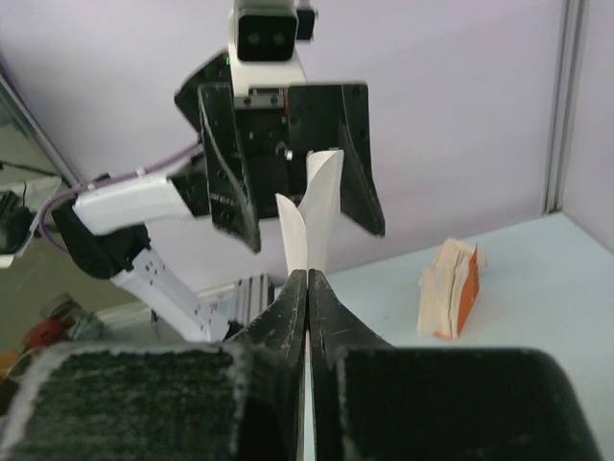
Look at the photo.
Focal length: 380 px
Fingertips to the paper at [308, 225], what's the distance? 2.2 centimeters
